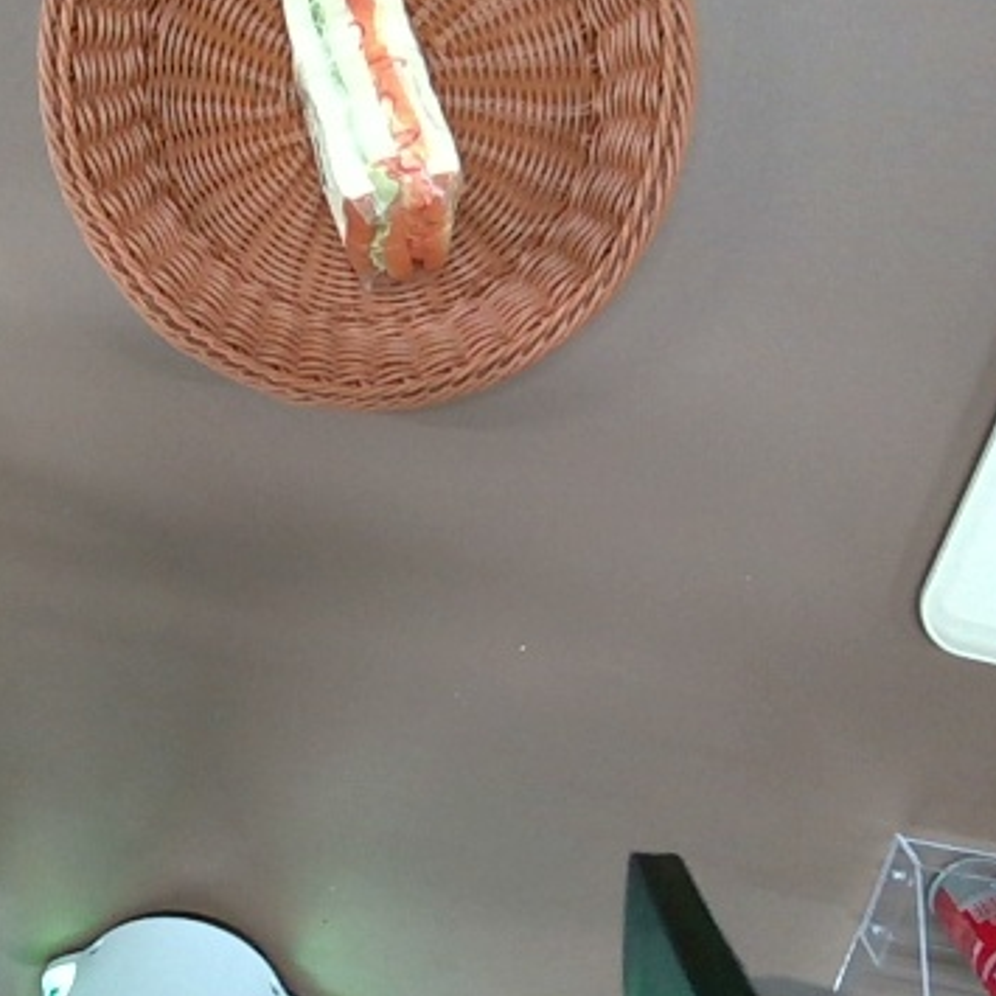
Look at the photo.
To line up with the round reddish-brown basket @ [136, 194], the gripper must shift left.
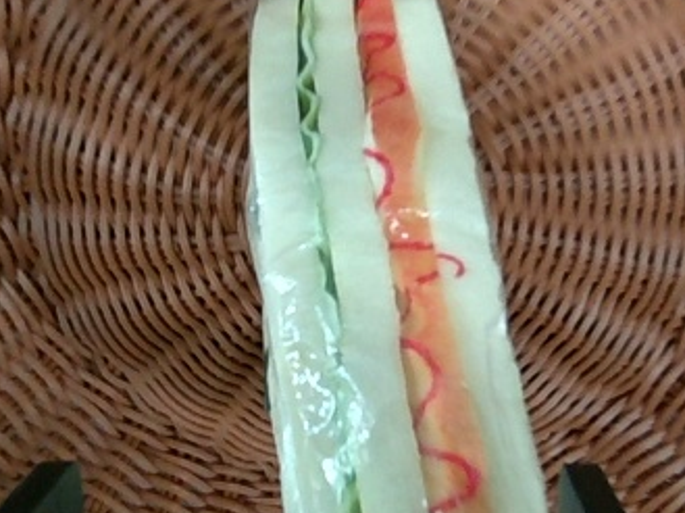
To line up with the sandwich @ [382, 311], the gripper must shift right.
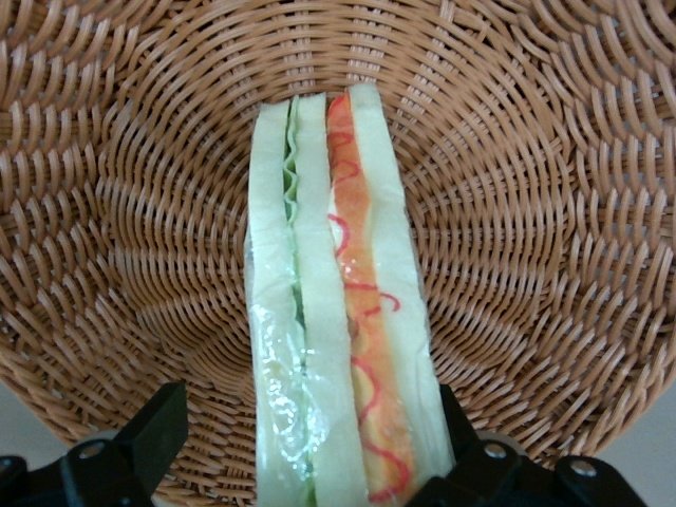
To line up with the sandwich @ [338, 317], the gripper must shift right.
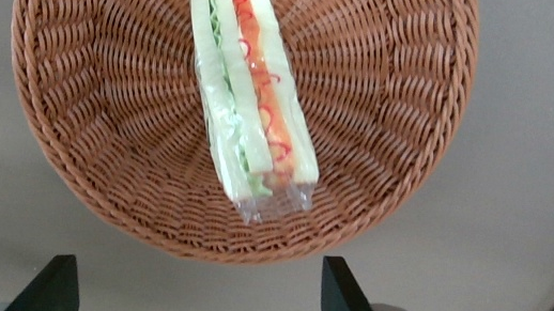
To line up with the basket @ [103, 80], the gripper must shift left.
